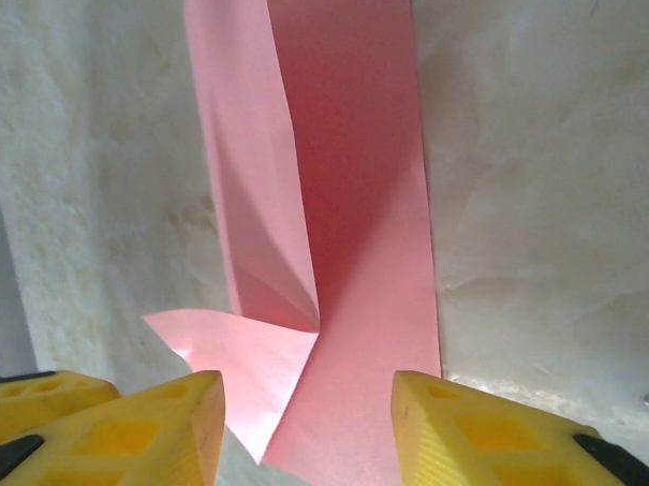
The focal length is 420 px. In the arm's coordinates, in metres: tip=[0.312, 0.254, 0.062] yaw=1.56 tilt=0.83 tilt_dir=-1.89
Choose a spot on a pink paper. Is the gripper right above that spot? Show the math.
Pink paper: pixel (309, 104)
Spot straight below the gripper: (428, 322)
Error right in the picture ≈ -0.049 m
Error up in the picture ≈ 0.065 m
Picture right, in the arm's axes = (cos(yaw), sin(yaw)) = (cos(1.56), sin(1.56)) = (0.011, 1.000)
Picture up, in the arm's axes = (-sin(yaw), cos(yaw)) = (-1.000, 0.011)
Move = error right * picture right + error up * picture up = -0.049 * (0.011, 1.000) + 0.065 * (-1.000, 0.011) = (-0.066, -0.048) m
New position = tip + move = (0.312, 0.254) + (-0.066, -0.048) = (0.246, 0.206) m
Length of the move = sqrt((-0.066)^2 + (-0.048)^2) = 0.082 m
Lined up (within 0.02 m)? 0.082 >= 0.02, so no
